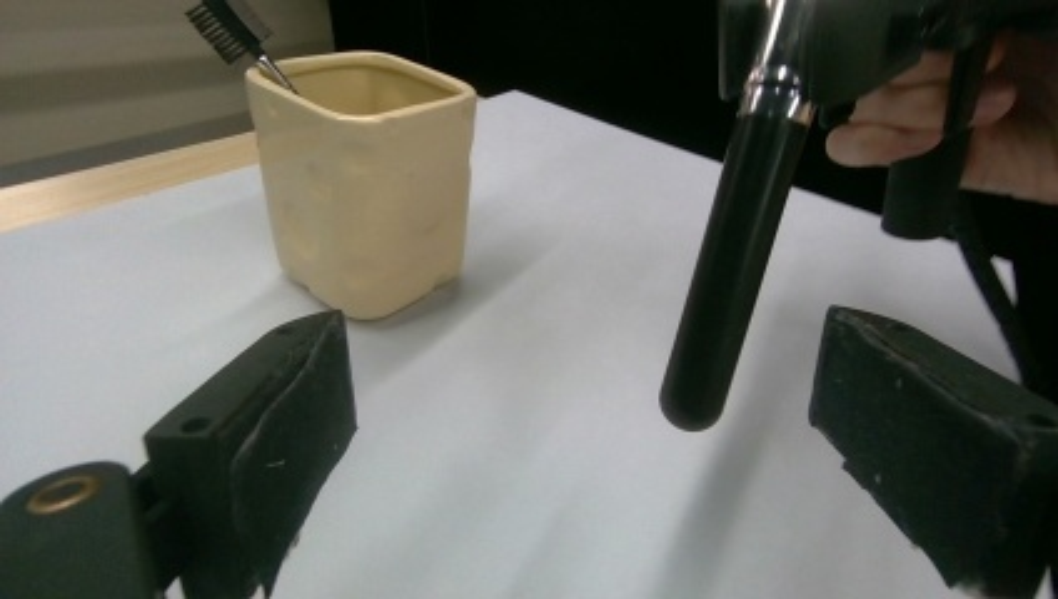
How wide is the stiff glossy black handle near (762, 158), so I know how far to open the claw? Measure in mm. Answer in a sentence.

Edge to edge, the stiff glossy black handle near (762, 158) spans 15 millimetres.

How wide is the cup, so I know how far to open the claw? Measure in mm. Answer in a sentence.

Edge to edge, the cup spans 96 millimetres.

